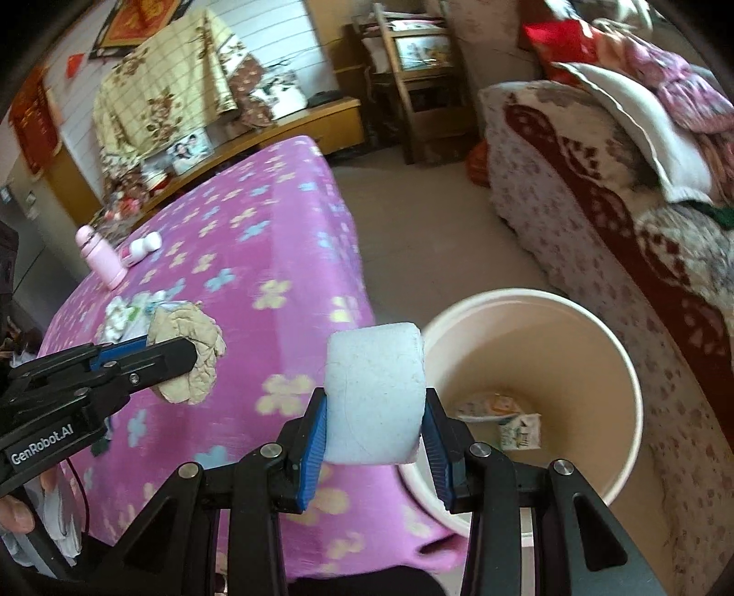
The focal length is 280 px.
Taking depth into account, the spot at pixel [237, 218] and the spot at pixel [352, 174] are 1164 mm apart.
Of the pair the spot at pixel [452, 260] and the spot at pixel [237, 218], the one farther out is the spot at pixel [452, 260].
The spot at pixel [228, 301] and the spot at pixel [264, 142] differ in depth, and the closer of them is the spot at pixel [228, 301].
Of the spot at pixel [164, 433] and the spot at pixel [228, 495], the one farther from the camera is the spot at pixel [164, 433].
